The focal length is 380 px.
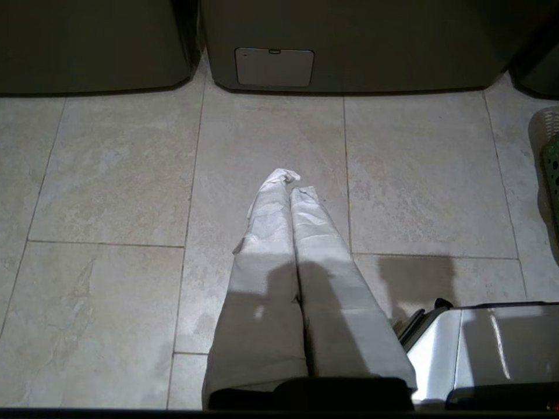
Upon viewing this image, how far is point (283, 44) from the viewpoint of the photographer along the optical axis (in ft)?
2.652

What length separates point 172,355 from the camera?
738 millimetres

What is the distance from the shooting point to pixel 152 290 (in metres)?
0.784

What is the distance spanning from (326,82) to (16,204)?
786 mm

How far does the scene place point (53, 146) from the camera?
896mm

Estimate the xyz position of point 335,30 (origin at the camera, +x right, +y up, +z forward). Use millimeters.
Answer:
(110, 361, 777)

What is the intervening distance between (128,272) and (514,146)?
0.935 meters

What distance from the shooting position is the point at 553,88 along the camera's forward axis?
37.47 inches

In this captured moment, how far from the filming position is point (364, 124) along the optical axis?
0.948 meters

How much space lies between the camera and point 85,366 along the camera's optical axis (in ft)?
2.379

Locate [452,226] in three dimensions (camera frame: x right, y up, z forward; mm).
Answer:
(375, -38, 857)

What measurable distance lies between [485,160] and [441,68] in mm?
238

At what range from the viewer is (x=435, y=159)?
0.919 metres

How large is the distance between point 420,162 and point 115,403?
0.829 m

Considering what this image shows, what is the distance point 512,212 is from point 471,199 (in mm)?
90

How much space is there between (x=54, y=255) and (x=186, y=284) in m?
0.305

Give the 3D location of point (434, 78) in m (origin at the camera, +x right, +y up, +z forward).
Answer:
(0.362, 0.309, 0.922)

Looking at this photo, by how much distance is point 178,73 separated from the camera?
3.005 ft
